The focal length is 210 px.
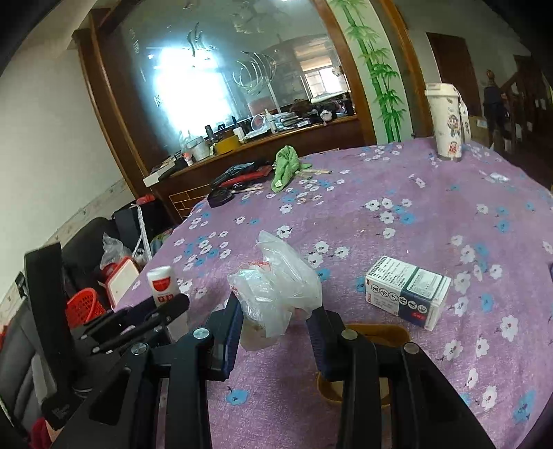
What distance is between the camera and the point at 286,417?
12.2cm

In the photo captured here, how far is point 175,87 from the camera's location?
88.2cm

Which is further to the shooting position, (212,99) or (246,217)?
(212,99)

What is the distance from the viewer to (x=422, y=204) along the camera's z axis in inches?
10.51

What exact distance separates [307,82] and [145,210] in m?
1.087

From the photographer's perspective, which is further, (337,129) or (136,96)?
(136,96)

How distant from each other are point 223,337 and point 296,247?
0.229m

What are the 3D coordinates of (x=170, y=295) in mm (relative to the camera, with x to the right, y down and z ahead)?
(-101, 57, 189)

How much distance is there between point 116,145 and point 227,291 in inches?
59.65

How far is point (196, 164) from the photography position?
910mm

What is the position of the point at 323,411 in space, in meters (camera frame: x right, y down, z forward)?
(0.039, 0.133, 0.118)

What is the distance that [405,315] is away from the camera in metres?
0.150

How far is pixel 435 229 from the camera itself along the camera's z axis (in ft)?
0.720

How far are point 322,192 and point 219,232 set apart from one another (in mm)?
219

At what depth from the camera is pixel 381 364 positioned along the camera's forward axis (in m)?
0.059

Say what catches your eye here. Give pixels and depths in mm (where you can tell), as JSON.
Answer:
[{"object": "crumpled clear plastic bag", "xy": [277, 290]}, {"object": "bottle", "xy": [162, 284], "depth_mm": 184}]

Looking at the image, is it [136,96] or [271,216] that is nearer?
[271,216]

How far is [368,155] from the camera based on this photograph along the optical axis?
504 millimetres
